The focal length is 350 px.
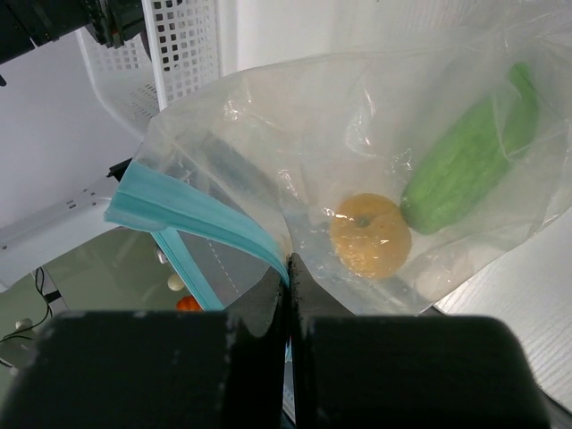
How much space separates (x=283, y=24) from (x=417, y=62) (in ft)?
0.509

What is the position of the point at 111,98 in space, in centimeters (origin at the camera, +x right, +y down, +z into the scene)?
(-30.9, -19.0, 61.5)

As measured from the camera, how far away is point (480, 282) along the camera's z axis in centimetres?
31.8

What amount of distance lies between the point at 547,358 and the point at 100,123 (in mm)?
812

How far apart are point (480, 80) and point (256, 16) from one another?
252 millimetres

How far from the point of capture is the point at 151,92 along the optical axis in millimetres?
634

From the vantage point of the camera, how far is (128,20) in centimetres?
36.6

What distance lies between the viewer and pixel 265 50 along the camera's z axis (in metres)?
0.403

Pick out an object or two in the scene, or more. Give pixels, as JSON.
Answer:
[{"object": "light blue zipper", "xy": [192, 213]}]

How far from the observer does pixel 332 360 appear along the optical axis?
34mm

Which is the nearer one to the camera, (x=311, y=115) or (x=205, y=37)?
(x=311, y=115)

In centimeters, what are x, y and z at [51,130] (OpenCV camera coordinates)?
(-45.5, -14.9, 67.6)

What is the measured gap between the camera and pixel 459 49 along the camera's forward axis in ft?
0.861

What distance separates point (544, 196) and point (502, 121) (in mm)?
61

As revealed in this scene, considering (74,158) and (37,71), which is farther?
(74,158)

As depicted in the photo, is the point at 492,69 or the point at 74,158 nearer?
the point at 492,69

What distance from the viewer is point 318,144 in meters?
0.326

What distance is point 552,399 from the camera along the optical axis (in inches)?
12.01
